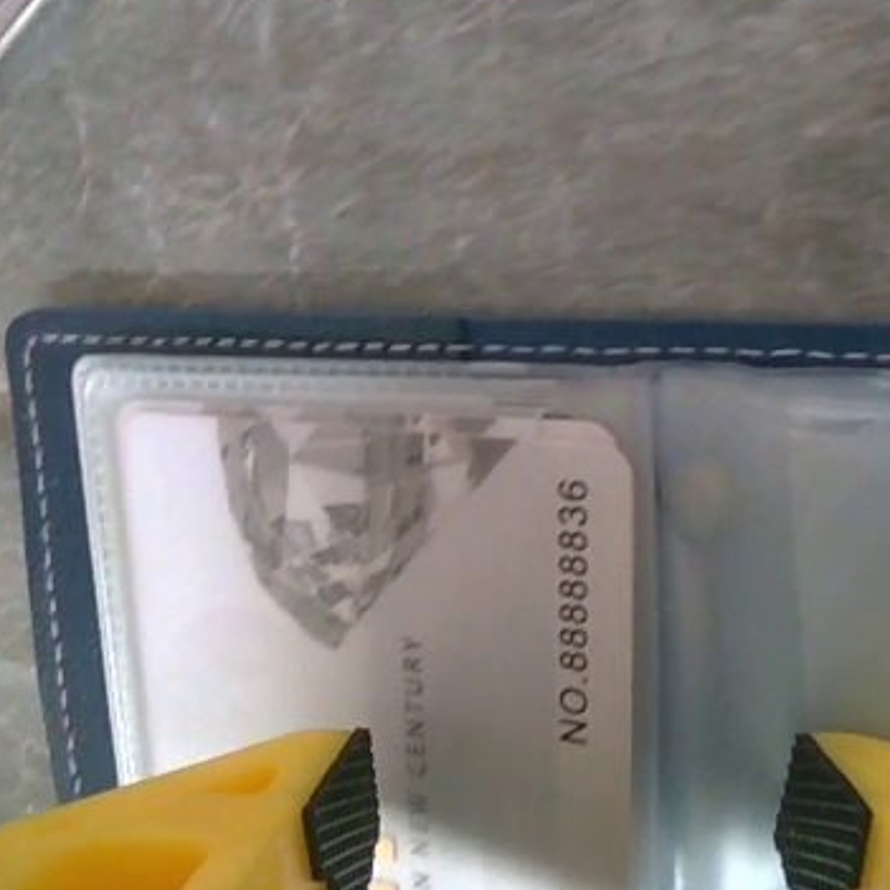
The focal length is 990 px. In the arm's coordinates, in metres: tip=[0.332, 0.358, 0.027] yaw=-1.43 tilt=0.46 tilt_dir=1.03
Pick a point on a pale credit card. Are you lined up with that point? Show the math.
Pale credit card: at (396, 564)
Spot straight below the gripper: (599, 755)
Gap right in the image ≈ -0.022 m
Gap up in the image ≈ 0.017 m
Image right, in the arm's axes = (cos(yaw), sin(yaw)) = (cos(-1.43), sin(-1.43)) = (0.140, -0.990)
Image up, in the arm's axes = (-sin(yaw), cos(yaw)) = (0.990, 0.140)
Move = gap right × image right + gap up × image up = -0.022 × (0.140, -0.990) + 0.017 × (0.990, 0.140) = (0.014, 0.024) m
Target = tip + move = (0.332, 0.358) + (0.014, 0.024) = (0.346, 0.382) m
Distance to move = √(0.014² + 0.024²) = 0.028 m
Lined up (within 0.02 m)? 0.028 ≥ 0.02, so no
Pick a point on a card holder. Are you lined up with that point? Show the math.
Card holder: at (777, 343)
Spot straight below the gripper: (599, 755)
Gap right in the image ≈ 0.015 m
Gap up in the image ≈ 0.041 m
Image right, in the arm's axes = (cos(yaw), sin(yaw)) = (cos(-1.43), sin(-1.43)) = (0.140, -0.990)
Image up, in the arm's axes = (-sin(yaw), cos(yaw)) = (0.990, 0.140)
Move = gap right × image right + gap up × image up = 0.015 × (0.140, -0.990) + 0.041 × (0.990, 0.140) = (0.043, -0.009) m
Target = tip + move = (0.332, 0.358) + (0.043, -0.009) = (0.375, 0.349) m
Distance to move = √(0.043² + (-0.009)²) = 0.044 m
Lined up (within 0.02 m)? 0.044 ≥ 0.02, so no
